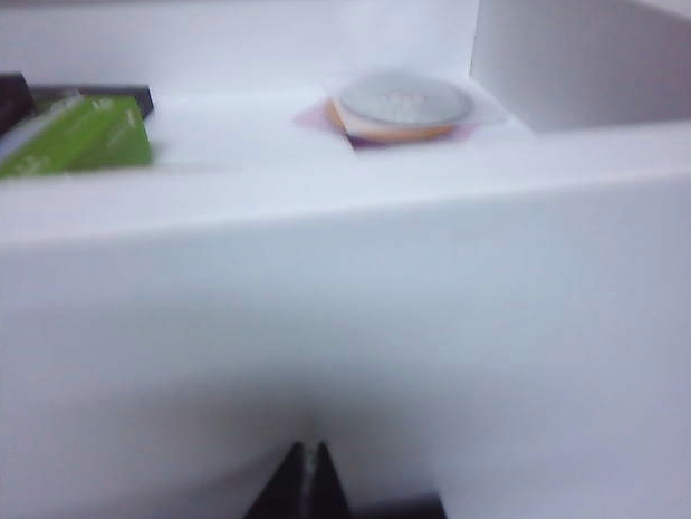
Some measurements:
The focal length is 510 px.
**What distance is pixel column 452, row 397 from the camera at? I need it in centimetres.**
10.0 cm

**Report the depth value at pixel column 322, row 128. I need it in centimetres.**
41.7 cm

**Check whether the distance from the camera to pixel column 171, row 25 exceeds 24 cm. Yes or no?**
yes

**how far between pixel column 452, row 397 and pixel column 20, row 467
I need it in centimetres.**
8.1 cm

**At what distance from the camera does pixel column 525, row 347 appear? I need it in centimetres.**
9.5 cm

